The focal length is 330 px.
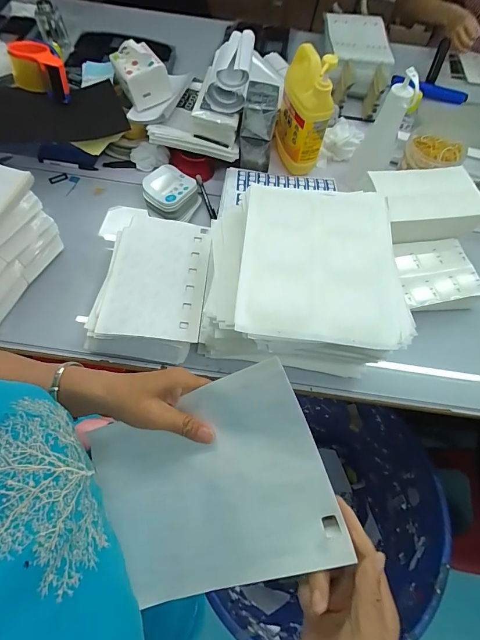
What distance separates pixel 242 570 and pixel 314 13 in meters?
2.44

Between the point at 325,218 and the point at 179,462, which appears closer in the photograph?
the point at 179,462

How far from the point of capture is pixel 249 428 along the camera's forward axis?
1.007 ft

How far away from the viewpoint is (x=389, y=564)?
0.74 meters

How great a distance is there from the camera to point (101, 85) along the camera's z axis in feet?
2.35

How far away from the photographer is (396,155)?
0.78 meters

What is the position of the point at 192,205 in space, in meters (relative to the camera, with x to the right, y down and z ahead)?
(-0.100, -0.241, 0.703)

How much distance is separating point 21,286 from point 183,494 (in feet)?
1.61

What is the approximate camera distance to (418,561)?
0.69 m

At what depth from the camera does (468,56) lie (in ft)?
3.32

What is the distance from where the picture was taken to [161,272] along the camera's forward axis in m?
0.60

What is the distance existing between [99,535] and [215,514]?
9.8 centimetres

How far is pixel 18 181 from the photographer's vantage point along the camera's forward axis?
20.16 inches

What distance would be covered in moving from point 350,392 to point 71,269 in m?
0.58

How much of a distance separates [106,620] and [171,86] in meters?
0.80

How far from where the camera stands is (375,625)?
0.761ft

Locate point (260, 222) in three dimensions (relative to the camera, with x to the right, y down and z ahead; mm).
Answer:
(29, -140, 480)

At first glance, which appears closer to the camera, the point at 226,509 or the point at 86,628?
the point at 86,628

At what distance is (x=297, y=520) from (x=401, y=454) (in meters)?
0.62

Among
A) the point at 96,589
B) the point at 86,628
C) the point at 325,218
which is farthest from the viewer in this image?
the point at 325,218

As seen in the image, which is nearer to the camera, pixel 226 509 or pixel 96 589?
pixel 96 589

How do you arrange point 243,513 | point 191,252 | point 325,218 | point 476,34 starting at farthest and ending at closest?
1. point 476,34
2. point 191,252
3. point 325,218
4. point 243,513

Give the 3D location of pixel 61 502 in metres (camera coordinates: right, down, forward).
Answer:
(-0.128, 0.131, 0.240)
